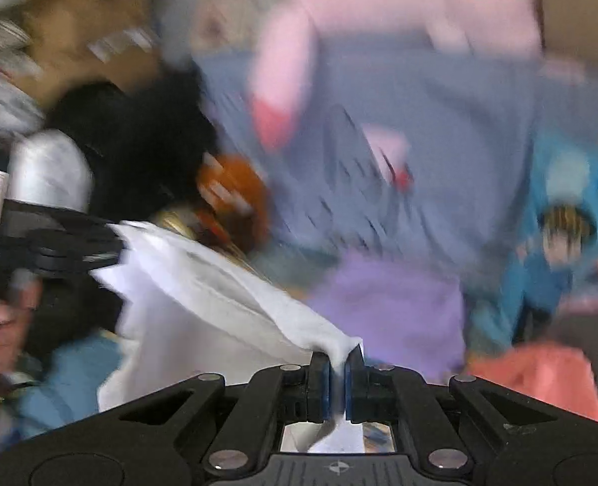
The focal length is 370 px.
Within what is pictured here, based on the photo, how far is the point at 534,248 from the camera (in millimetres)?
501

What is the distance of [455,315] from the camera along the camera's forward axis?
558 millimetres

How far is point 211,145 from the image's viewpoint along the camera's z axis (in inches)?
40.49

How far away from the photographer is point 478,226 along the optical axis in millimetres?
637

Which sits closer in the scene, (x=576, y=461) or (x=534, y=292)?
(x=576, y=461)

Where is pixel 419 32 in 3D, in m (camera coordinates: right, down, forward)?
(0.229, -0.430, 0.633)

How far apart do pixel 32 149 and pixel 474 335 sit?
102.4 centimetres

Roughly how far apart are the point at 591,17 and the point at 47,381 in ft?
3.974

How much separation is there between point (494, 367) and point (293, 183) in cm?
62.1

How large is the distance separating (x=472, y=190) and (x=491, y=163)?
64mm

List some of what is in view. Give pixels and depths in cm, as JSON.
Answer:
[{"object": "purple cloth", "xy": [389, 311], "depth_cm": 58.3}]

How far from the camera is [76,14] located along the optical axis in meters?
0.857

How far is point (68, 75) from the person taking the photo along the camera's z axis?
93.8 centimetres

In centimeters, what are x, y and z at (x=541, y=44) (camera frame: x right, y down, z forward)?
(42.8, -37.4, 49.7)

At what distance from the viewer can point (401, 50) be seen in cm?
66.3

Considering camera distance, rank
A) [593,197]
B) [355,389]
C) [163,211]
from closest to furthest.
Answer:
1. [355,389]
2. [593,197]
3. [163,211]

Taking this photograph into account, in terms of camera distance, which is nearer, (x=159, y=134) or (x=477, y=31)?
(x=477, y=31)

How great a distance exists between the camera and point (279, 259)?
0.878m
